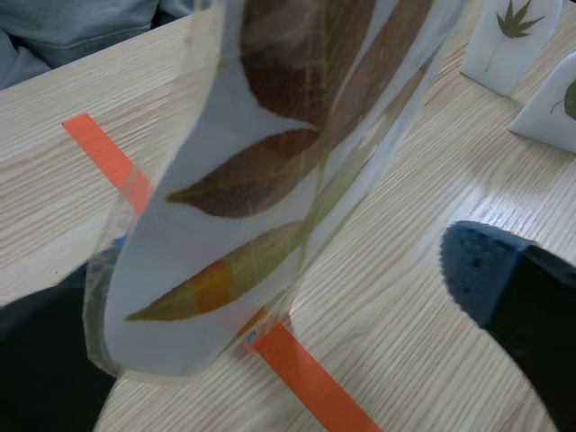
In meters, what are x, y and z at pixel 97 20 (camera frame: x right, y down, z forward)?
(-0.235, -0.247, 0.424)

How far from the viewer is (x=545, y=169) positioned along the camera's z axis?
28.1cm

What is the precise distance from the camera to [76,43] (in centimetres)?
41.5

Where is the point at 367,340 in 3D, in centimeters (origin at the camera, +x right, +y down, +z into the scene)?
(4.4, 6.7, 20.1)

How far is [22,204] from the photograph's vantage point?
231mm

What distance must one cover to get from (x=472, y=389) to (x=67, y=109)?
34.1 cm

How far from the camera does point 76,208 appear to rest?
0.761 ft

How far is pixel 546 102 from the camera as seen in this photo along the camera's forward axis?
0.270m

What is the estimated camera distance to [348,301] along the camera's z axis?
21.3cm

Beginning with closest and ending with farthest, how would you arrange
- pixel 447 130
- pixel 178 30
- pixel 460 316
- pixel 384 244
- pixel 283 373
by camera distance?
pixel 283 373
pixel 460 316
pixel 384 244
pixel 447 130
pixel 178 30

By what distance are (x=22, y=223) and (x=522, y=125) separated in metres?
0.381

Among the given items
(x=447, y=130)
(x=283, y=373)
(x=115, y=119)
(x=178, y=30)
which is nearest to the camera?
(x=283, y=373)

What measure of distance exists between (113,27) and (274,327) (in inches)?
17.03

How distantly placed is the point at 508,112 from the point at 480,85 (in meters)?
0.040

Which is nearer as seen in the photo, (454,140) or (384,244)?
(384,244)

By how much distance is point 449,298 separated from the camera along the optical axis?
8.60 inches

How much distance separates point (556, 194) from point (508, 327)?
0.796ft

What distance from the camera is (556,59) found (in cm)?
36.2

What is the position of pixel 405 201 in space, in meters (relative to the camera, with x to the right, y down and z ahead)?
(0.082, -0.016, 0.255)

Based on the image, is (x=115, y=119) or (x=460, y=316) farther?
(x=115, y=119)

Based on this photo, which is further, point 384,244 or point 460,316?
point 384,244

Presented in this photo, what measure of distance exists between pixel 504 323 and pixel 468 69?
0.320 metres

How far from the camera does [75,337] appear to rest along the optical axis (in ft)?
0.237
